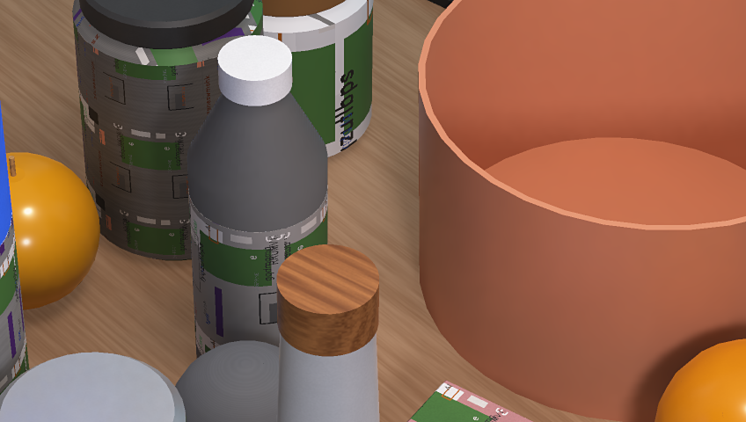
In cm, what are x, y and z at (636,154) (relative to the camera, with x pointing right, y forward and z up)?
(12.8, 126.0, 2.8)

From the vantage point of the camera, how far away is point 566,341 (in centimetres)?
110.4

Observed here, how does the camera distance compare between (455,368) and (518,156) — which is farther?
(518,156)

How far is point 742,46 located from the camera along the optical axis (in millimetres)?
1213

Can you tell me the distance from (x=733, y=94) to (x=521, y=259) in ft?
0.65

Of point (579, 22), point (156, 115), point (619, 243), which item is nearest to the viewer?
point (619, 243)

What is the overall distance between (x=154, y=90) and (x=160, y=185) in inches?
2.15

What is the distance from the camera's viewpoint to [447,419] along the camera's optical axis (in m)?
1.08

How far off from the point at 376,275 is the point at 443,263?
386mm

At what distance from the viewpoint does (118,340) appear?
3.818 feet

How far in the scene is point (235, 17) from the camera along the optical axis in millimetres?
1127

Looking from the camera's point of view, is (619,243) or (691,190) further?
(691,190)

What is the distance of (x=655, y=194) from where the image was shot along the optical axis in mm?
1237

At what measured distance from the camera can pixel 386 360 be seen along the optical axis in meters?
1.16

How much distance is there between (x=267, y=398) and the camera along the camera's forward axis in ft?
3.45

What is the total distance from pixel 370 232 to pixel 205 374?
184 millimetres

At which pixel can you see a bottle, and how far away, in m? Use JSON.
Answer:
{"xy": [252, 193], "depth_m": 1.056}

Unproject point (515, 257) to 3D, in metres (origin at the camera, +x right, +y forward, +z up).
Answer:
(0.060, 1.088, -0.019)
